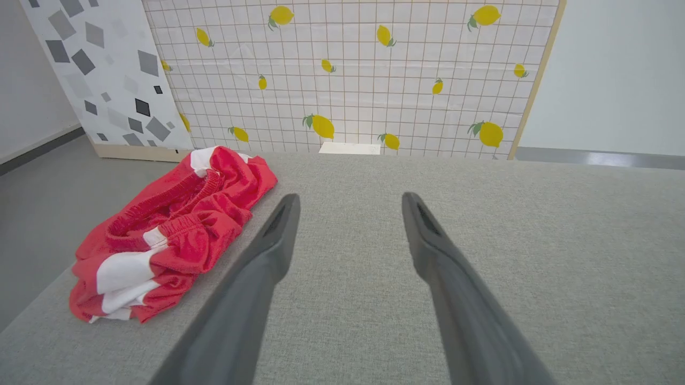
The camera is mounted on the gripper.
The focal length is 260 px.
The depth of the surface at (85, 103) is 104.8 centimetres.
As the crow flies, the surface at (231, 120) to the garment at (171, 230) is 85.6 centimetres.
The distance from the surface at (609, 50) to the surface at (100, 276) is 136.9 centimetres.
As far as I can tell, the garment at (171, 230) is 23.0 centimetres from the camera.
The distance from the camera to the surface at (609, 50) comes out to 83.3 centimetres.
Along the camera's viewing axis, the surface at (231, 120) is 99.4 centimetres out.
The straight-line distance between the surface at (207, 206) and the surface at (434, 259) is 26.1 centimetres.
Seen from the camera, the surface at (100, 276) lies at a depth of 18.9 centimetres.
